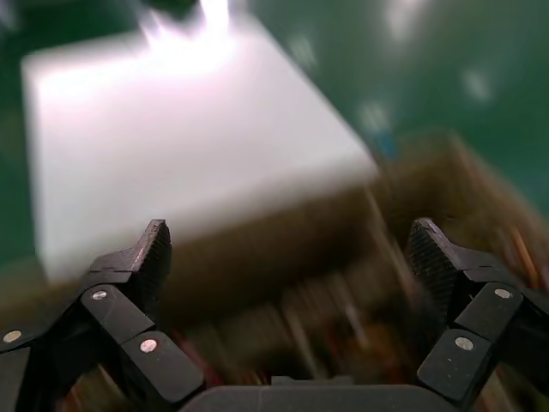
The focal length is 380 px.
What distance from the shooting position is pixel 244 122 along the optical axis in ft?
2.52

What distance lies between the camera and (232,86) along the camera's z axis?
83.5cm

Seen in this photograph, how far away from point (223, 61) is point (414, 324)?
80.6 centimetres

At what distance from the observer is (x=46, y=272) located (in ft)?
0.77

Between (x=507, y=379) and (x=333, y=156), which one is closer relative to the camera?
(x=507, y=379)

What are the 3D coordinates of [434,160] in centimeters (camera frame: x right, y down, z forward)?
(13.4, -3.8, 31.7)

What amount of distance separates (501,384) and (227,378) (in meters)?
0.17

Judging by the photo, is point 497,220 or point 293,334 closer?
point 293,334

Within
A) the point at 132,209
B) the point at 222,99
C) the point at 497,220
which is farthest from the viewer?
the point at 222,99

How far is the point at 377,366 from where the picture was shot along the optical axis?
22.3 centimetres

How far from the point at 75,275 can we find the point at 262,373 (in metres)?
0.14

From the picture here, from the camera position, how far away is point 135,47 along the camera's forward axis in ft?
3.00

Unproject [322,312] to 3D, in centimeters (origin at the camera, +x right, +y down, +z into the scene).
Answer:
(3.2, 7.0, 24.5)

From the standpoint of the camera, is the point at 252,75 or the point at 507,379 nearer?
the point at 507,379

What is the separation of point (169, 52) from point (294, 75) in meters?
0.31

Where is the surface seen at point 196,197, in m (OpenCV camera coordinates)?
(-0.136, -0.014, 0.644)

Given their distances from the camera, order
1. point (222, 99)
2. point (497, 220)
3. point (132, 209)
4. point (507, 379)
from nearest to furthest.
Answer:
1. point (507, 379)
2. point (497, 220)
3. point (132, 209)
4. point (222, 99)

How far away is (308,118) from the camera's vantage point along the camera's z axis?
2.565 feet

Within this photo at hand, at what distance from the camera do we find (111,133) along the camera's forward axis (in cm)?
73.2

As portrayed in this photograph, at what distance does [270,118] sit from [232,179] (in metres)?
0.18

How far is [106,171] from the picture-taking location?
0.67 m

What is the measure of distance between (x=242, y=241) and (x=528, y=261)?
20.1 cm

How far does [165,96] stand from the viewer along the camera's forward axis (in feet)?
2.65
